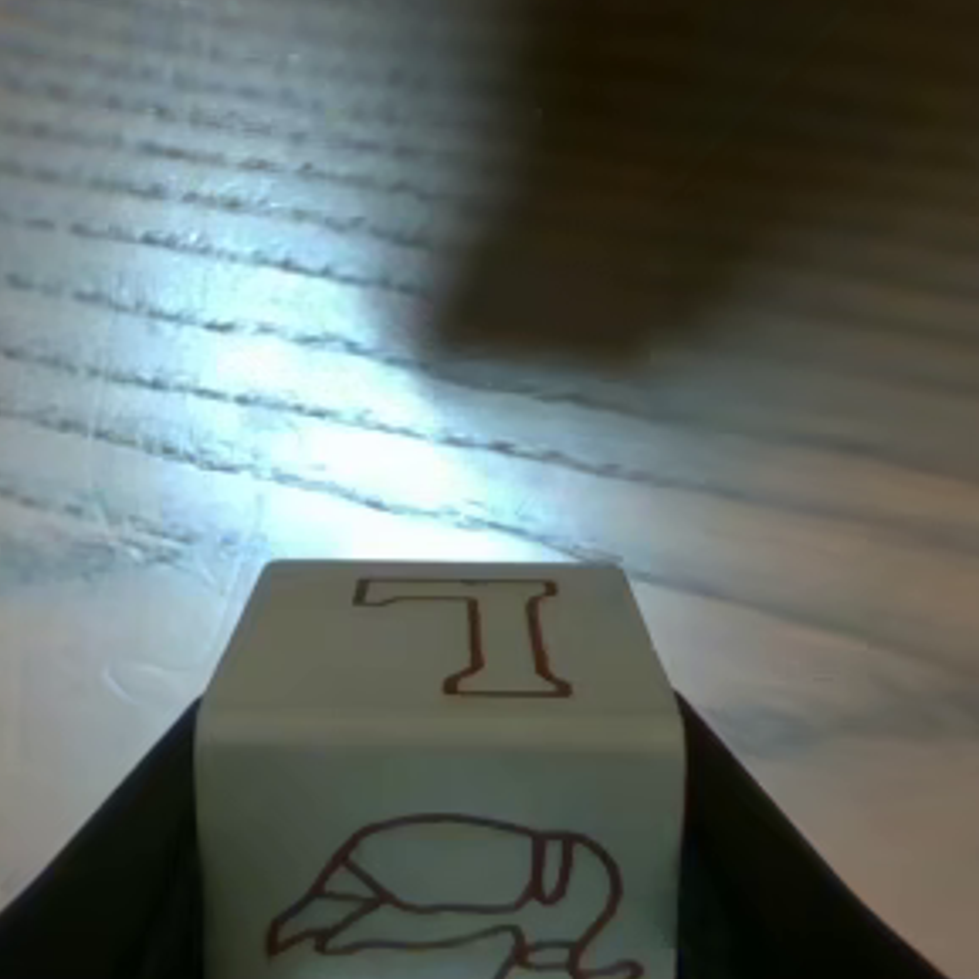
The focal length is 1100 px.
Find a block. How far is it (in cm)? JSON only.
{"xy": [438, 743], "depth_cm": 7.4}
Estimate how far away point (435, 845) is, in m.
0.074
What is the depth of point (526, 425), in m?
0.127
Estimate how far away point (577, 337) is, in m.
0.121
